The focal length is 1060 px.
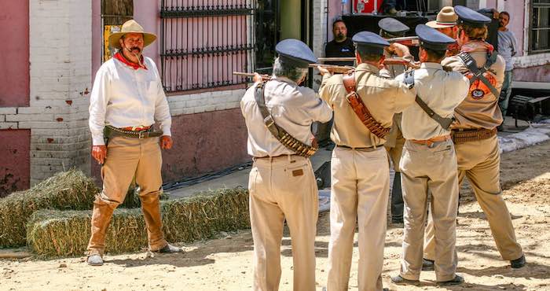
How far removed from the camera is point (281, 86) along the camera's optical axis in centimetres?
708

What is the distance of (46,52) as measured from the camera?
10.8 m

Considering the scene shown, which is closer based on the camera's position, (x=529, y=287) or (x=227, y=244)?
(x=529, y=287)

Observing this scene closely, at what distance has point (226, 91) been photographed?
13094 mm

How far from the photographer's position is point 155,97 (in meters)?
9.17

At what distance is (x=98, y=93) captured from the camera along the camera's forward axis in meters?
8.81

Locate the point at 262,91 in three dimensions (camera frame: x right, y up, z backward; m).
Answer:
(-0.09, 0.36, -7.12)

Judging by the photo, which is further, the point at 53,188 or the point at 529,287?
the point at 53,188

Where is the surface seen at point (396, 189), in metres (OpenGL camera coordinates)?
(1.18, -0.42, -10.28)

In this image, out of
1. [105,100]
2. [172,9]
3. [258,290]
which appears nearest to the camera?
[258,290]

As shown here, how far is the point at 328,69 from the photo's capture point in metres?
7.75

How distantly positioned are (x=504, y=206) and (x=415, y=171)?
1.05 m

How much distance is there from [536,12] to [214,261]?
13733mm

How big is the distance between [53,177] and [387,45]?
397 cm

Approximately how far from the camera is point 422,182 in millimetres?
8031

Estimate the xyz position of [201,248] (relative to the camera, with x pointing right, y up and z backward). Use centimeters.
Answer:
(-66, -93, -952)

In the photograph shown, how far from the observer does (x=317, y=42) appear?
14883 millimetres

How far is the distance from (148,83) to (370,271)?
2.78m

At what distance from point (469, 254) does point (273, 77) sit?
9.61 feet

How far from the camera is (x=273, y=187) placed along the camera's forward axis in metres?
7.07

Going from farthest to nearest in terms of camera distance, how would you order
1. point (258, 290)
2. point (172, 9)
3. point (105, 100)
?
point (172, 9), point (105, 100), point (258, 290)

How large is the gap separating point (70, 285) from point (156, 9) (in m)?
4.70

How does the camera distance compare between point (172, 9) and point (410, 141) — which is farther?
point (172, 9)
